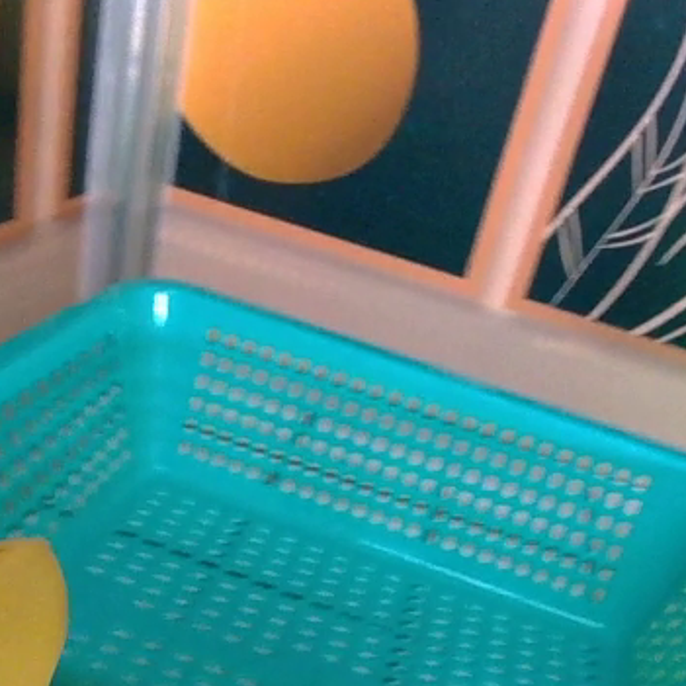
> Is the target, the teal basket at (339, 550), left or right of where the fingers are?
Left.
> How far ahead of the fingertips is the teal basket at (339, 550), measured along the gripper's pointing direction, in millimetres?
246 mm.
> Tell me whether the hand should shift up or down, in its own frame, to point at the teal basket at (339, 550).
Down.
